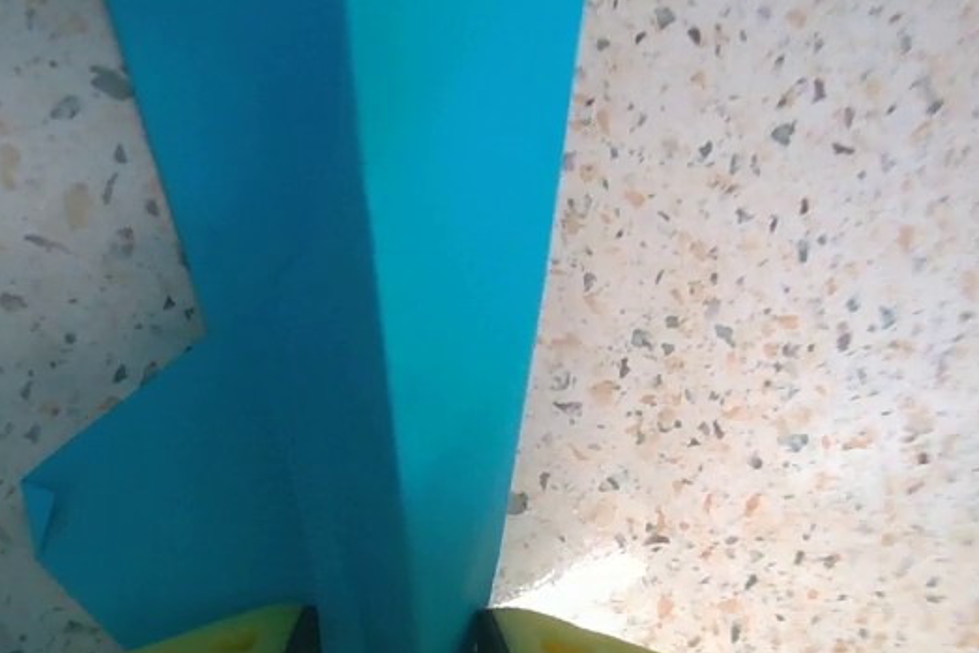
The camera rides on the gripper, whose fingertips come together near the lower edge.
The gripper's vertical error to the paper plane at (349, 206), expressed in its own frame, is 50 millimetres up.
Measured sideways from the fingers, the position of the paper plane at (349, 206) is 6 millimetres to the left.
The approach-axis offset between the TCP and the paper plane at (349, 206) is 23 millimetres.
